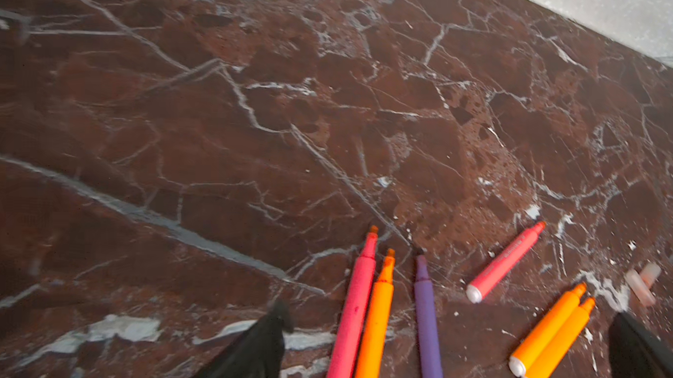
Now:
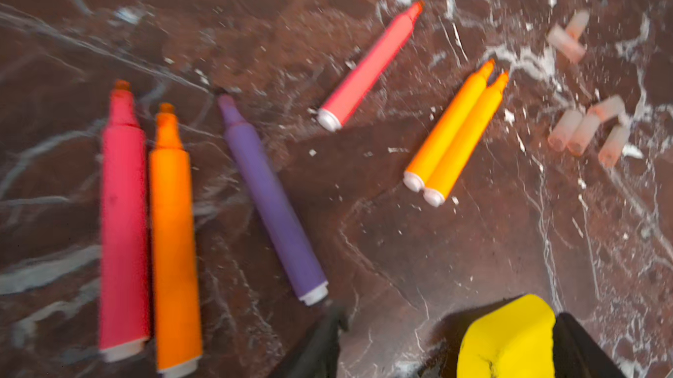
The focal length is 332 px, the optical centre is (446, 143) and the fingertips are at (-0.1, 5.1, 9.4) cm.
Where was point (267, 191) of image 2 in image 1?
[432, 338]
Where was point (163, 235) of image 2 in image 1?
[372, 346]
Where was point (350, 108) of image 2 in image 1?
[487, 289]
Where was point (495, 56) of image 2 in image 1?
[585, 279]
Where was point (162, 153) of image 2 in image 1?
[384, 285]
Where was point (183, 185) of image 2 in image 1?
[386, 312]
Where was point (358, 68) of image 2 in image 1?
[497, 259]
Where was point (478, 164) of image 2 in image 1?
[560, 369]
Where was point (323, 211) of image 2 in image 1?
[453, 365]
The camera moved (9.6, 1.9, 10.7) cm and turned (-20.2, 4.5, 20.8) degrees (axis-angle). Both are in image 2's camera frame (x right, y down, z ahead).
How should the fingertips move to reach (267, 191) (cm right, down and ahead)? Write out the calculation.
Same point in image 1: (432, 338)
Lens distortion: small
Without the rotation = (432, 338) rotated by (20.2, -4.5, -20.8) degrees = (452, 203)
Disparity in x = 452 − 267 = 185 px
Pixels from centre = 452 − 446 = 6 px
Depth = (focal length × move right − pixels from centre × move ahead) ÷ disparity = (332 × 9.6 − 6 × 10.7) ÷ 185 = (3187.2 − 64.2) ÷ 185 = 3123 ÷ 185 = 16.9 cm
Right of the camera = (x − centre x) × depth ÷ focal length = (267 − 446) × 16.9 ÷ 332 = -9.1 cm
Down from the camera = (y − centre y) × depth ÷ focal length = (191 − 143) × 16.9 ÷ 332 = 2.4 cm
From the fingertips = (right, down, depth) − fingertips = (-9.1, 2.4, 16.9) − (-0.1, 5.1, 9.4) = (-9.0, -2.7, 7.5) cm
Between the fingers? no
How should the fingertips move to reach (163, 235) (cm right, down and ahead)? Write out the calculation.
Same point in image 1: (372, 346)
Lens distortion: small
Without the rotation = (372, 346) rotated by (20.2, -4.5, -20.8) degrees = (405, 227)
Disparity in x = 405 − 163 = 242 px
Pixels from centre = 405 − 446 = -41 px
Depth = (focal length × move right − pixels from centre × move ahead) ÷ disparity = (332 × 9.6 − (-41) × 10.7) ÷ 242 = (3187.2 − (-438.7)) ÷ 242 = 3625.9 ÷ 242 = 15.0 cm
Right of the camera ≈ -12.8 cm
Down from the camera ≈ 3.9 cm
From the fingertips = (right, down, depth) − fingertips = (-12.8, 3.9, 15.0) − (-0.1, 5.1, 9.4) = (-12.7, -1.2, 5.6) cm
Between the fingers? no
